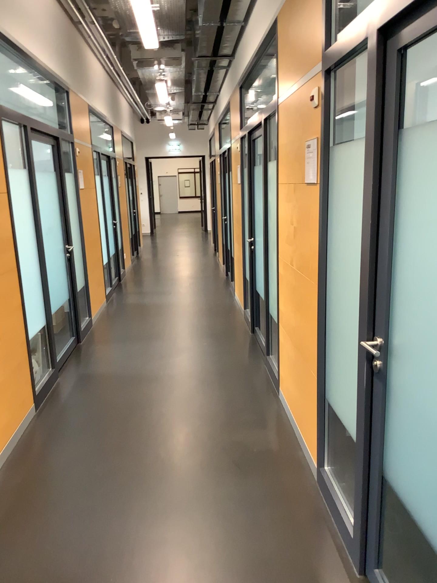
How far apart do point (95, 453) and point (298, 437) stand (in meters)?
1.25

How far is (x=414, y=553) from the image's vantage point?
2.10 m

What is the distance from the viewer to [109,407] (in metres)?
3.55

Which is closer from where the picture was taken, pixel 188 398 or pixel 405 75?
pixel 405 75

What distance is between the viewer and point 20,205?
3625 mm

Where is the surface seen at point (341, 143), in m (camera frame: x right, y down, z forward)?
(0.53, -0.61, 2.07)

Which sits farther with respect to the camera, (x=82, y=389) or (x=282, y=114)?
(x=82, y=389)

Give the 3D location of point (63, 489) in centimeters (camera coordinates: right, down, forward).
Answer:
(-83, 110, 261)

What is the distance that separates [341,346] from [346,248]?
1.40ft

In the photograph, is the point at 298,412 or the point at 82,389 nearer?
the point at 298,412

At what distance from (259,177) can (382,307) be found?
321cm

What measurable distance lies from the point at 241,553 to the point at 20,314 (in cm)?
210

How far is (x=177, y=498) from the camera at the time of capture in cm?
251

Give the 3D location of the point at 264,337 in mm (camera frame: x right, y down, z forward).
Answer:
(469, 523, 4875)

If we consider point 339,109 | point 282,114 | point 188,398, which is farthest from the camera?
point 188,398

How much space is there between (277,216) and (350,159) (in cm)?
105

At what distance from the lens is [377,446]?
5.82 ft

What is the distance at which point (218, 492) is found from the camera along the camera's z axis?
255 centimetres

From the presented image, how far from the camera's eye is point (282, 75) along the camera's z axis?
8.59 ft

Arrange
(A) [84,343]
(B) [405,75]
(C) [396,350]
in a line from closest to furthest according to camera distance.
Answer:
(C) [396,350]
(B) [405,75]
(A) [84,343]

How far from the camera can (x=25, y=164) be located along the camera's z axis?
150 inches

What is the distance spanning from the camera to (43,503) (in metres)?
2.51

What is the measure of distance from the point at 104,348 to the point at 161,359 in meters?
0.71
